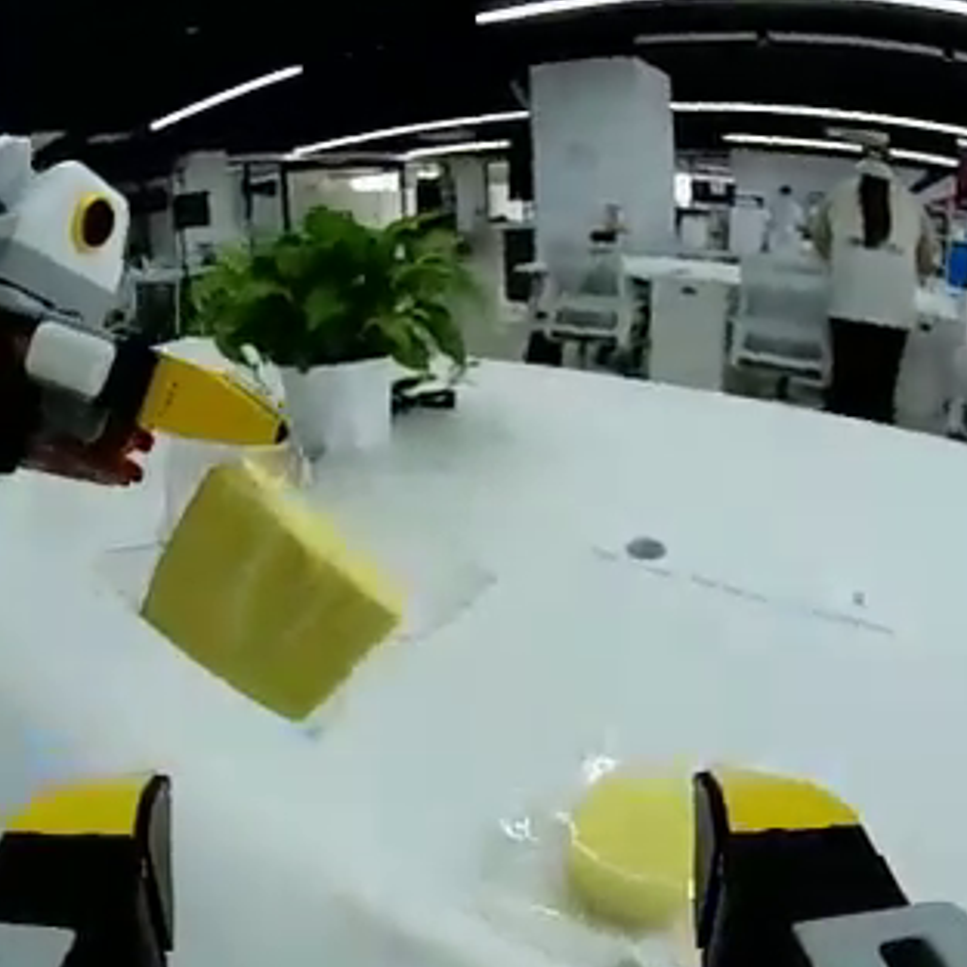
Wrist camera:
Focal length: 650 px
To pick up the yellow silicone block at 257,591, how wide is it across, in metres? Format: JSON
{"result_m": 0.083}
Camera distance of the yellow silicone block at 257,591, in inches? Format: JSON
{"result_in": 9.1}
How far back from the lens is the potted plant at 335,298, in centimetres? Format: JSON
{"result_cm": 74.4}
